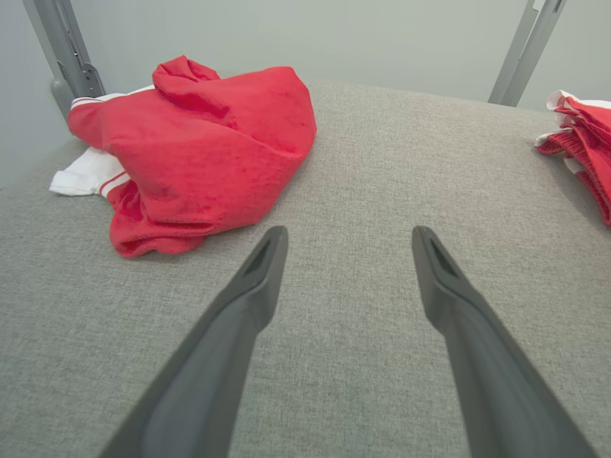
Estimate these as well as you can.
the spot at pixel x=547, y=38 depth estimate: 57.4 centimeters
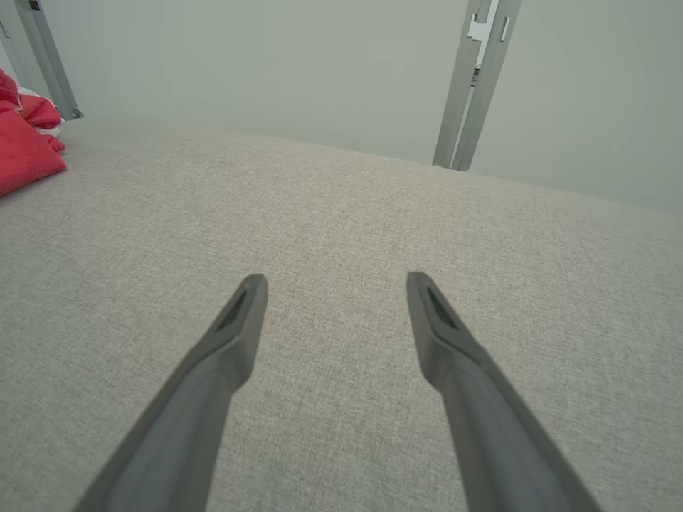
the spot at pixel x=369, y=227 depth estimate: 29.9 centimeters
